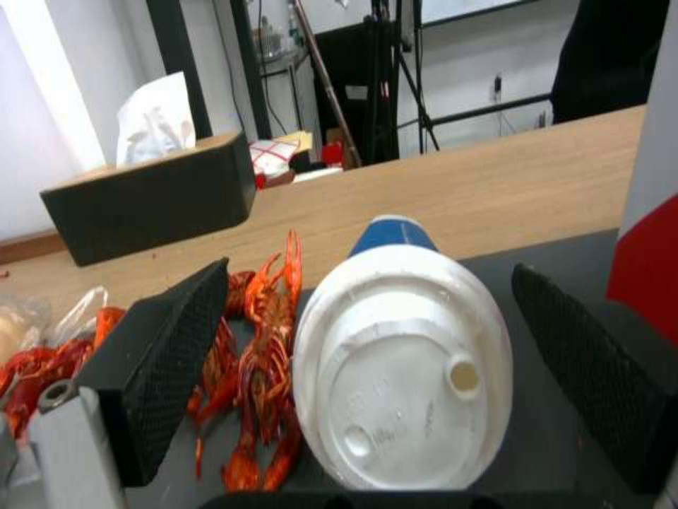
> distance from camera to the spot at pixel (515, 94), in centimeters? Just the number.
244.7
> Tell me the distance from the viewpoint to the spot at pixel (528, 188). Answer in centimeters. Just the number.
37.4
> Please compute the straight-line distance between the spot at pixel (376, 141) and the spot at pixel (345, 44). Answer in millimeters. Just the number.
650
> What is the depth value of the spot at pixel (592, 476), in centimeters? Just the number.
15.2
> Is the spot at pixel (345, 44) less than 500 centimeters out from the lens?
yep
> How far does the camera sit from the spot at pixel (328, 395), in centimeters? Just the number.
13.5
